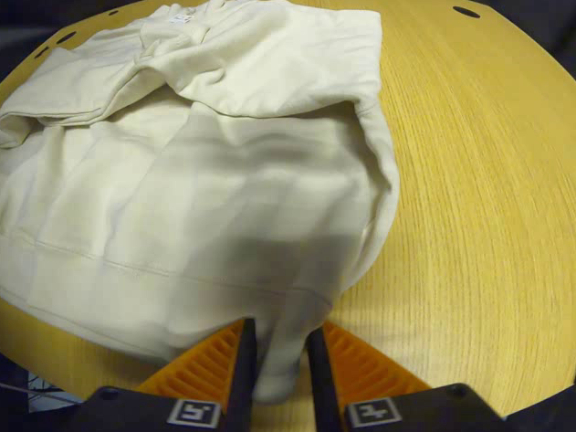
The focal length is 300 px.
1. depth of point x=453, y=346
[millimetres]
131
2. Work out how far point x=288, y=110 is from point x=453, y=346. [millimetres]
208
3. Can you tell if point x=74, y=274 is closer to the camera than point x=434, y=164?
yes
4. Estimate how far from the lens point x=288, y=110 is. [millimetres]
203
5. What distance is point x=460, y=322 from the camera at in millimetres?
137
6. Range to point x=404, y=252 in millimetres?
161
